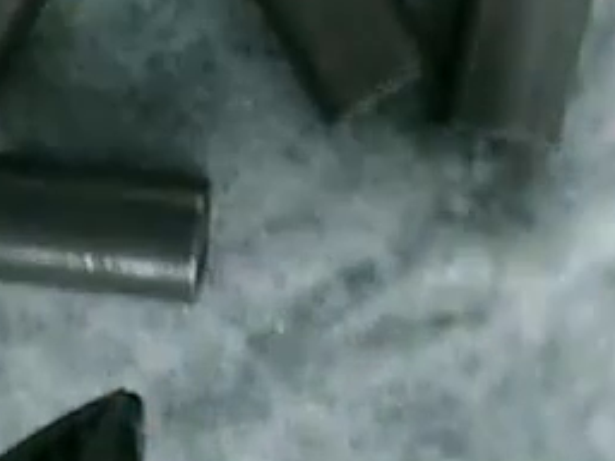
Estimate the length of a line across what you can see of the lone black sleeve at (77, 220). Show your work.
Actual size ~ 1.8 cm
Opposite edges: (70, 288), (84, 156)
Apparent size = sqrt((84 - 70)**2 + (288 - 156)**2) = 133 px
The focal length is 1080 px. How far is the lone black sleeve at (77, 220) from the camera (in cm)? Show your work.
Depth = focal length * actual size / apparent size = 1080 * 1.8 / 133 = 14.6 cm
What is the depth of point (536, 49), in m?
0.14
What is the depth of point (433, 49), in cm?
15.1
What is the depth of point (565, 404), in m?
0.15
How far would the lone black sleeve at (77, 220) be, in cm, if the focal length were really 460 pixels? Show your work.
Depth = focal length * actual size / apparent size = 460 * 1.8 / 133 = 6.2 cm
